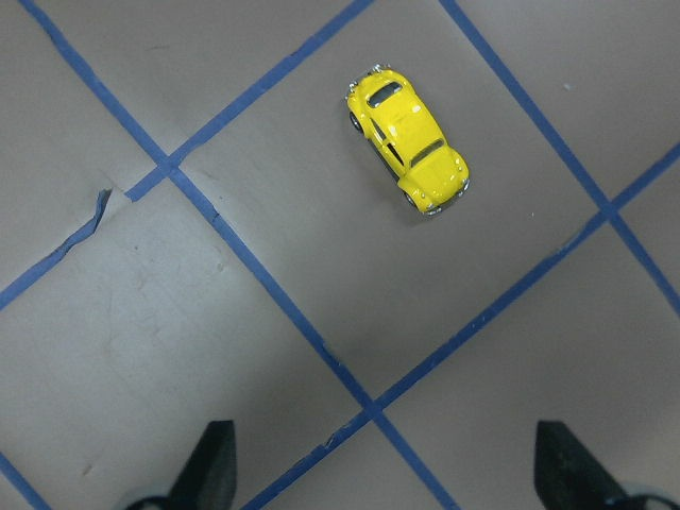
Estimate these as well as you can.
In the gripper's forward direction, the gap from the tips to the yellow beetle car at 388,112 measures 198 mm.
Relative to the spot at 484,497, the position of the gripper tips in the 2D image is higher.
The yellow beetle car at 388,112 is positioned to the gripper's right.
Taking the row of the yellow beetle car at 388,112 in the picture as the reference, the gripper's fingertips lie below it.
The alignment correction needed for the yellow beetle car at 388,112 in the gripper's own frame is 19 mm right and 139 mm up.
